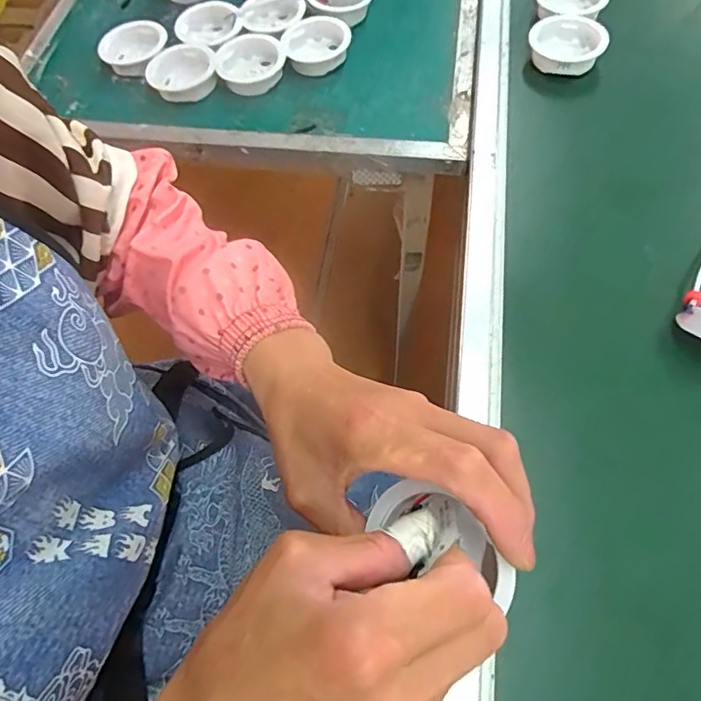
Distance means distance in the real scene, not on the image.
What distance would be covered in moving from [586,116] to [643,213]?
0.401 feet

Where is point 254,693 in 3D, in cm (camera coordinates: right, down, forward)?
(-3.4, 12.0, 19.1)

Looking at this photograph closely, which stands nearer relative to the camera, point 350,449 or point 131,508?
point 350,449

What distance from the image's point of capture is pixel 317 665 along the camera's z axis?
179 millimetres

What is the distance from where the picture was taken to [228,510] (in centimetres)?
39.2

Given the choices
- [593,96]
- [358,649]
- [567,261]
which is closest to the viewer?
[358,649]

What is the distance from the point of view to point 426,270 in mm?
685

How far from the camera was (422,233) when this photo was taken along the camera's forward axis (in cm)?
63.2

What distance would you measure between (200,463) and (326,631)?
242 millimetres

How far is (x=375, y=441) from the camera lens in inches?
9.17

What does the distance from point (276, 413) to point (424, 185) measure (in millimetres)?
367

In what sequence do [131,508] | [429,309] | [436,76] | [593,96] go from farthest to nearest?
[429,309] > [436,76] > [593,96] > [131,508]

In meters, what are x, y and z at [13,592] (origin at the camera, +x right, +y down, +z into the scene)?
(-0.148, 0.106, 0.239)

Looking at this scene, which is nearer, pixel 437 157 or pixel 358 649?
pixel 358 649

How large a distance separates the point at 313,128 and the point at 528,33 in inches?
9.29

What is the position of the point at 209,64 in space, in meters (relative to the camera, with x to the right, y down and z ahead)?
(-0.146, -0.298, 0.567)

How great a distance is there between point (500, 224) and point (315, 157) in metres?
0.194

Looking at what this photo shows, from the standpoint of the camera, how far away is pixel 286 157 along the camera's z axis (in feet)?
1.767

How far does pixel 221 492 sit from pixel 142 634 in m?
0.099

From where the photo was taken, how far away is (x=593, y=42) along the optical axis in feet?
1.760

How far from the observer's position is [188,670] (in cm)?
20.5

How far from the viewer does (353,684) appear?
17.4 cm

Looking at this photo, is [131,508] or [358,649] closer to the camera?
[358,649]
